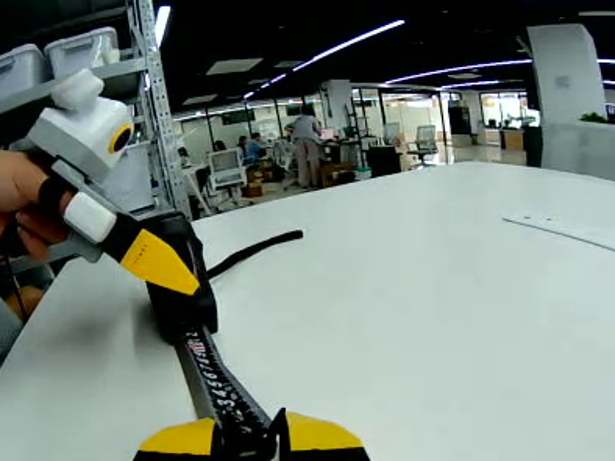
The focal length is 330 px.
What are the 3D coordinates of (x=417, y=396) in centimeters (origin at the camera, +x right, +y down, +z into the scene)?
(5.7, 7.8, 14.1)

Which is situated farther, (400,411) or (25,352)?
(25,352)

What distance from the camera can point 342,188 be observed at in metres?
0.74

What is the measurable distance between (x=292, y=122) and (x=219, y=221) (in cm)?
500.1

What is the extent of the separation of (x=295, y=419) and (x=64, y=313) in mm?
315

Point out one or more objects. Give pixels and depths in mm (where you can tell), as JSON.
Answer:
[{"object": "white power strip", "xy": [600, 239]}, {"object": "blade", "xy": [219, 393], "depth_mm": 129}]

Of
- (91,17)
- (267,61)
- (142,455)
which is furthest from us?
(267,61)

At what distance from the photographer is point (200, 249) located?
0.24 meters

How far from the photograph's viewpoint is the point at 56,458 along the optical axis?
10.0 centimetres

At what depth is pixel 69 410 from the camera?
0.14 metres

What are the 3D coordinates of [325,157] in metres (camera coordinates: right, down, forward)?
(0.307, -1.177, 5.214)

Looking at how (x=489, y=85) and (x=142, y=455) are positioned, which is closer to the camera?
(x=142, y=455)

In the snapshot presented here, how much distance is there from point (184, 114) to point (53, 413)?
5.89m

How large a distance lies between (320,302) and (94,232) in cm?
17.0

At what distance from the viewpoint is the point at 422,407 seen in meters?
0.13

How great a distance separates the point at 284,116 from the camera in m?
5.64

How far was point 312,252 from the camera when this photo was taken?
1.179 feet

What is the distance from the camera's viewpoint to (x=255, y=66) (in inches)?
206.81
